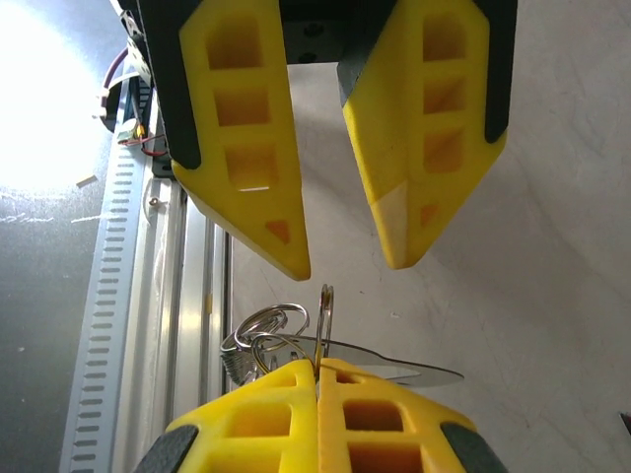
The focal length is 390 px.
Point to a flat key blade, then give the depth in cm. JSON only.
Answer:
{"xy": [404, 369], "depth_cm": 37.3}

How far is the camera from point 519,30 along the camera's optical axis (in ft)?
1.859

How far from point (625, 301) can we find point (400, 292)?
0.832ft

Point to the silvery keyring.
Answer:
(258, 329)

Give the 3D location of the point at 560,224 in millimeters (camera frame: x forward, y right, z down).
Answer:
(450, 293, -16)

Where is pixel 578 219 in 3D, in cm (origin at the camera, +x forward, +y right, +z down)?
(45.5, 31.7, -2.2)

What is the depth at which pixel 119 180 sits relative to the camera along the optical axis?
1.370 ft

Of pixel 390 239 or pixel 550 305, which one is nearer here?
pixel 390 239

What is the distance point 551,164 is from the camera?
1.577 ft

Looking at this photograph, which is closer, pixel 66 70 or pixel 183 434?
pixel 183 434

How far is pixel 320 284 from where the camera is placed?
1.301 ft

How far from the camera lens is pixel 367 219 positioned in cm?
42.9

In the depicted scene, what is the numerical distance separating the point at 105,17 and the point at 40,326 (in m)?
0.395

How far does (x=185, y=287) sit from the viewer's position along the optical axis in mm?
383

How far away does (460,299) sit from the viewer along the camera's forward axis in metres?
0.405

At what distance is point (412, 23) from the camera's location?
82 millimetres

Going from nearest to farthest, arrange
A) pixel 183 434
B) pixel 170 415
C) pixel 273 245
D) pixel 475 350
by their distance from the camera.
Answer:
pixel 183 434, pixel 273 245, pixel 170 415, pixel 475 350

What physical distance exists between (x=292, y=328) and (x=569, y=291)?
305 millimetres

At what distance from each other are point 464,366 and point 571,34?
0.528 m
